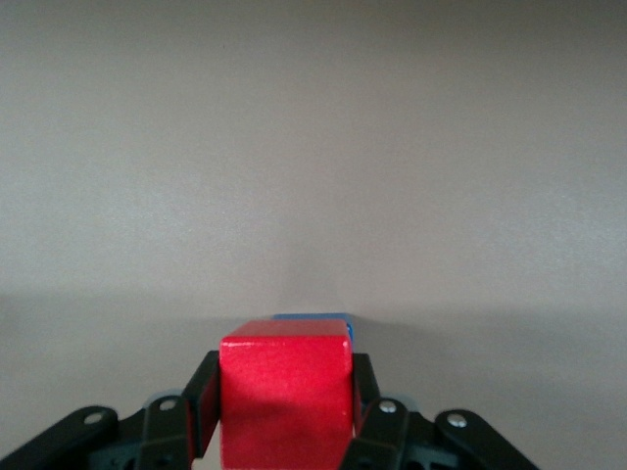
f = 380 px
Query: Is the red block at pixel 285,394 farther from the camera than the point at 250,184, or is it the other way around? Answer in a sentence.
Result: Of the red block at pixel 285,394 and the point at 250,184, the camera is farther from the point at 250,184.
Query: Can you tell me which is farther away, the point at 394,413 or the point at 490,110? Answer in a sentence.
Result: Of the point at 394,413 and the point at 490,110, the more distant from the viewpoint is the point at 490,110.
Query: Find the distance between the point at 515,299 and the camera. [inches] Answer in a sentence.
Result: By my estimate, the point at 515,299 is 9.4 inches from the camera.
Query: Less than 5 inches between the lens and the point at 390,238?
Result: No.
